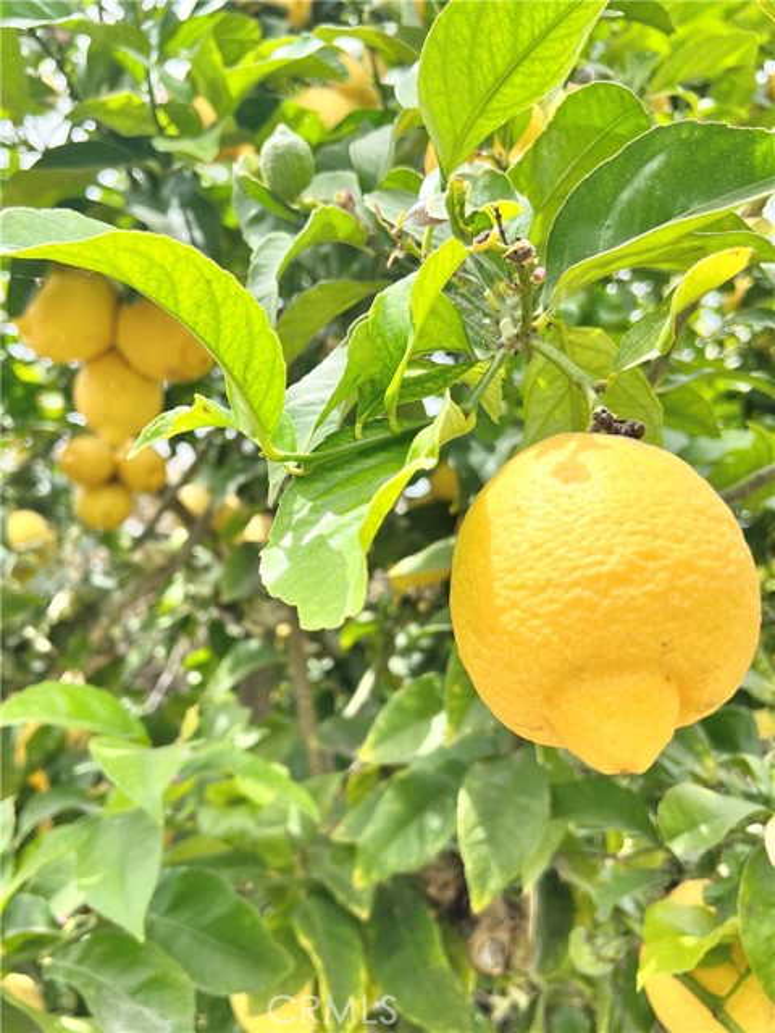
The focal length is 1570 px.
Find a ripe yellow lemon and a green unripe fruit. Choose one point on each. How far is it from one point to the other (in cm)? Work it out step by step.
Ripe yellow lemon: pixel (603, 599), depth: about 42.2 cm
Green unripe fruit: pixel (286, 163), depth: about 58.5 cm
Gap in the image plane: about 18.1 cm
Depth gap = 58.5 - 42.2 = 16.3 cm
Distance = sqrt(gap in the image plane^2 + depth gap^2) = sqrt(18.1^2 + 16.3^2) = 24.4 cm
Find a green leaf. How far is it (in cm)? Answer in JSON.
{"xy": [344, 515], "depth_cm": 43.2}
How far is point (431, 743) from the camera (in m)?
0.671
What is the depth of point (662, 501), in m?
0.431
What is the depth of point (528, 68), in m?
0.452
